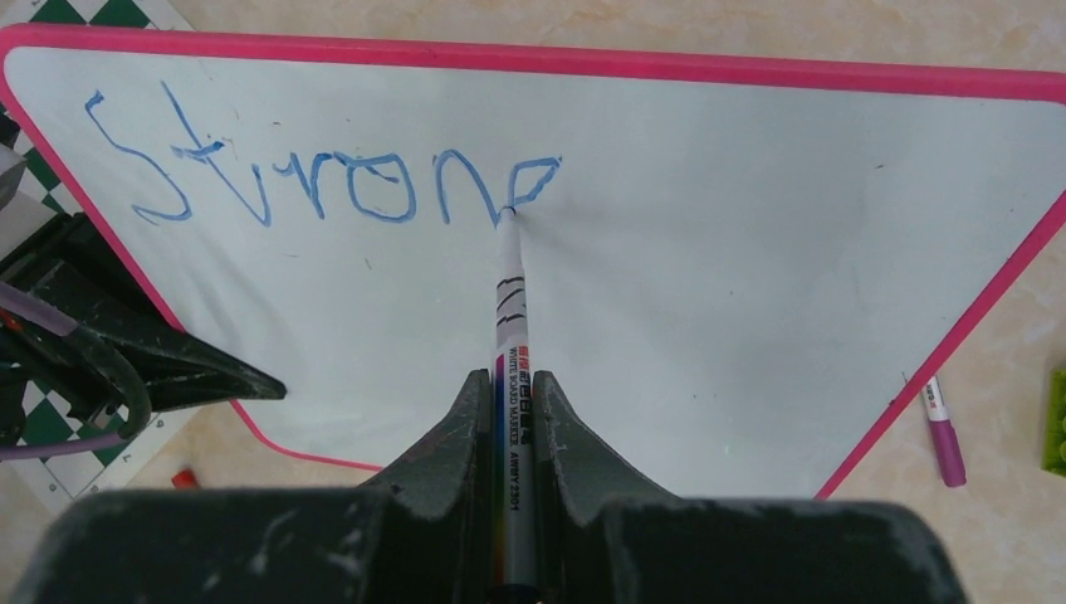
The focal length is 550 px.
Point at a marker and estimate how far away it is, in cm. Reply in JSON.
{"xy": [945, 441], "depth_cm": 33.5}
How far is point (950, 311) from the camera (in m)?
0.19
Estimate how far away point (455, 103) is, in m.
0.17
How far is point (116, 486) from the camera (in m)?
0.41
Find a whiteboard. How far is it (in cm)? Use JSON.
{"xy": [774, 229], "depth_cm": 18.1}
